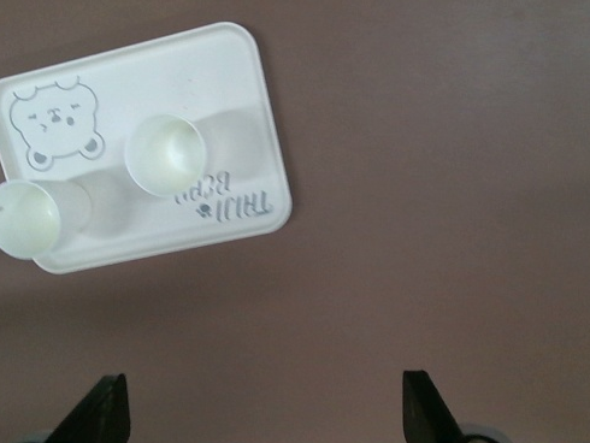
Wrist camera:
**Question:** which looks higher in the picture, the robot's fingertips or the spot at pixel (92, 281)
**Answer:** In the picture, the spot at pixel (92, 281) appears higher than the robot's fingertips.

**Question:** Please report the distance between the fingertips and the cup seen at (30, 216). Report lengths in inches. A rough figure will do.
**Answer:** About 15 in from the cup seen at (30, 216).

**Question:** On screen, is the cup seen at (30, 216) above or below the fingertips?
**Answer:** The cup seen at (30, 216) appears above the fingertips in the image.

